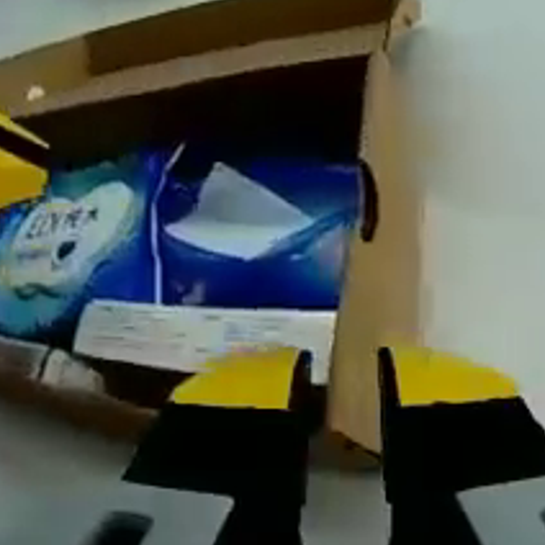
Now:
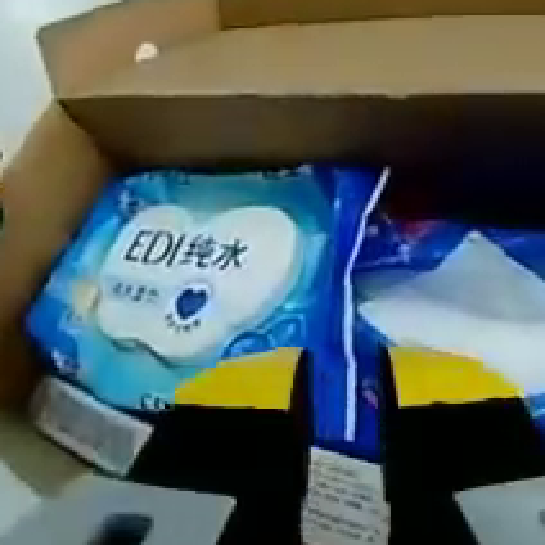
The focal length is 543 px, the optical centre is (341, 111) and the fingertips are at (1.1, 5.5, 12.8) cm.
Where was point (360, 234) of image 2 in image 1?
[162, 182]
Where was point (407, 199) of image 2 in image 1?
[198, 158]
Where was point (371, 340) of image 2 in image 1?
[173, 247]
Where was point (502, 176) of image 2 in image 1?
[254, 131]
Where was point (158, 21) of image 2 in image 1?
[44, 69]
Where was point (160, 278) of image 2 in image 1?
[48, 242]
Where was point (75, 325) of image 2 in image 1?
out of view
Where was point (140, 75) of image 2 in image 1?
[30, 106]
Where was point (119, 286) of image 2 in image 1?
[22, 255]
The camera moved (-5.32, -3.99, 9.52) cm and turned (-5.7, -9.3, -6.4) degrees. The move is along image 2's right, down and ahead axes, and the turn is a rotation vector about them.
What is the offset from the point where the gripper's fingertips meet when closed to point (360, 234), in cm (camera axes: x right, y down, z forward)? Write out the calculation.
Match in image 1: (162, 182)
Lens distortion: small
With the camera's turn undone = (162, 182) rotated by (5.7, 9.3, 6.4) degrees = (253, 111)
Parallax in y = 111 - 234 = -123 px
Pixels from centre = 111 - 111 = 0 px
Depth = (focal length × move down - pixels from centre × move ahead) / parallax = (543 × (-3.99) - 0 × 9.52) / (-123) = (-2166.57 - 0) / (-123) = -2166.57 / (-123) = 17.6 cm
Right of the camera = (x - centre x) × depth / focal length = (360 - 341) × 17.6 / 543 = 0.6 cm
Down from the camera = (y - centre y) × depth / focal length = (234 - 111) × 17.6 / 543 = 4.0 cm
Offset = (right, down, depth) - fingertips = (0.6, 4.0, 17.6) - (1.1, 5.5, 12.8) = (-0.5, -1.5, 4.8) cm
Would closing now pinch that exact spot? no
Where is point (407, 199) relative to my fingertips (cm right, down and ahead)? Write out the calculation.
Match in image 1: (198, 158)
Lens distortion: small
With the camera's turn undone = (198, 158) rotated by (5.7, 9.3, 6.4) degrees = (288, 92)
Parallax in x = 288 - 407 = -119 px
Pixels from centre = 288 - 341 = -53 px
Depth = (focal length × move right - pixels from centre × move ahead) / parallax = (543 × (-5.32) - (-53) × 9.52) / (-119) = (-2888.76 - (-504.56)) / (-119) = -2384.2 / (-119) = 20.0 cm
Right of the camera = (x - centre x) × depth / focal length = (407 - 341) × 20.0 / 543 = 2.4 cm
Down from the camera = (y - centre y) × depth / focal length = (199 - 111) × 20.0 / 543 = 3.2 cm
Offset = (right, down, depth) - fingertips = (2.4, 3.2, 20.0) - (1.1, 5.5, 12.8) = (1.3, -2.3, 7.2) cm
Would closing now pinch that exact spot? no
